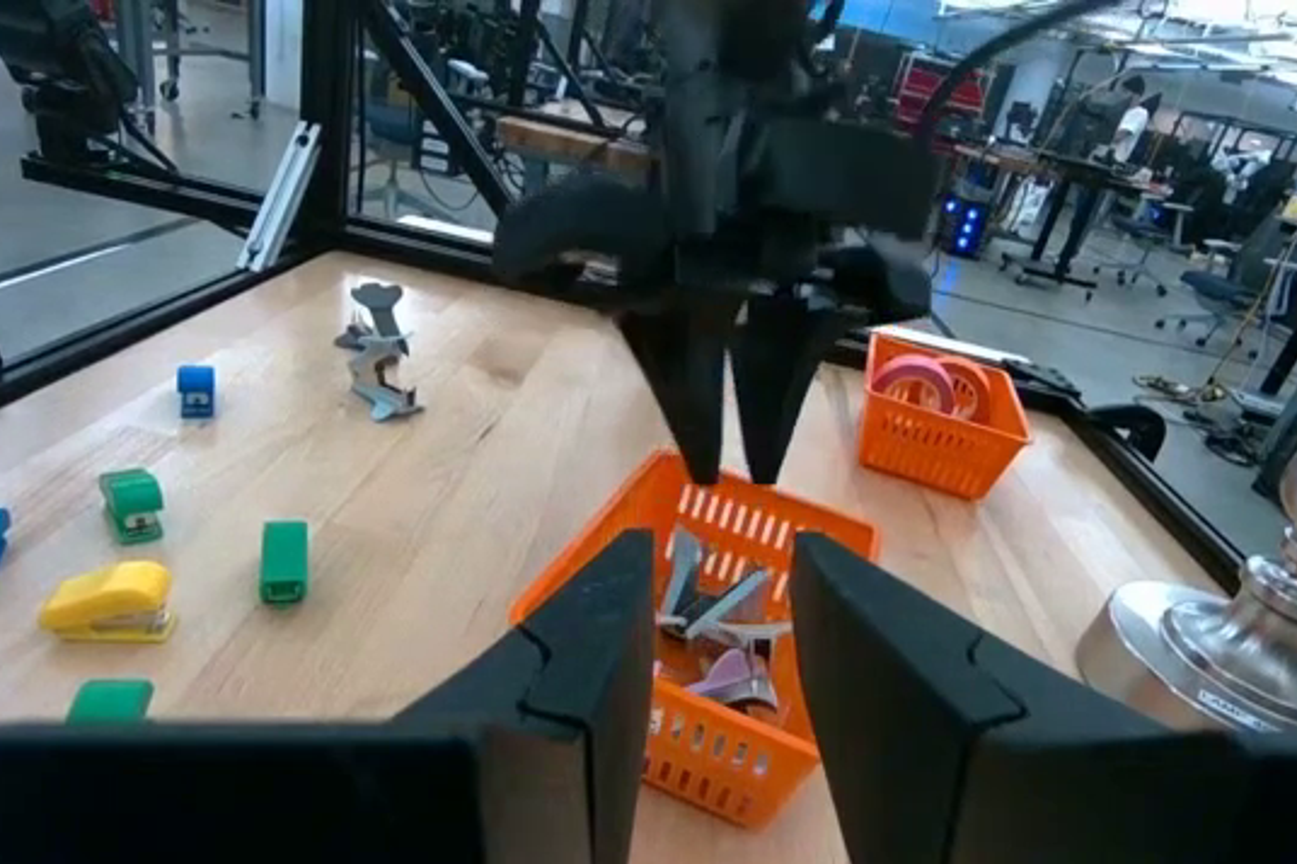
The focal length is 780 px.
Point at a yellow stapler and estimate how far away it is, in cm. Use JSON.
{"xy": [105, 606], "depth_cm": 27.0}
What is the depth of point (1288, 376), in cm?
359.3
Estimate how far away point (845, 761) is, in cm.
8.2
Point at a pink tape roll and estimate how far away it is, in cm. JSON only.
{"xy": [911, 378], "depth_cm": 58.3}
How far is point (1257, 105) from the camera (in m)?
3.527
